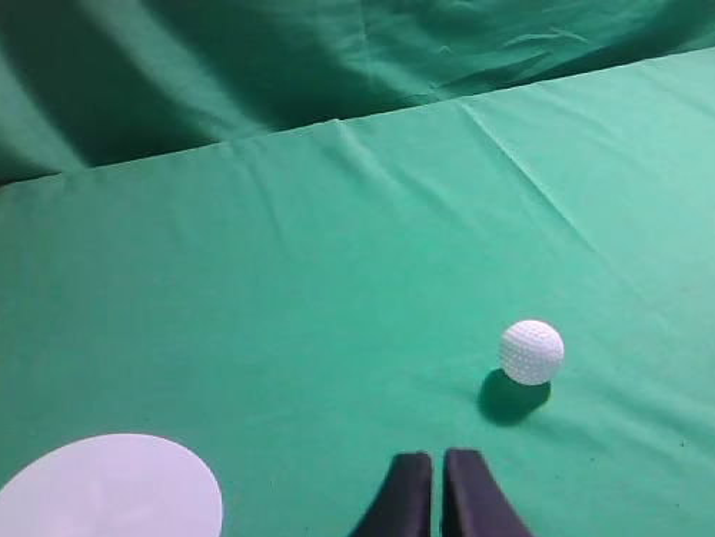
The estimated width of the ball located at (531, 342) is 3.8 centimeters.
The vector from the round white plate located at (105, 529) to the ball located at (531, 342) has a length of 25.3 centimeters.
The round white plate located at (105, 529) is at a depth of 36.8 centimeters.
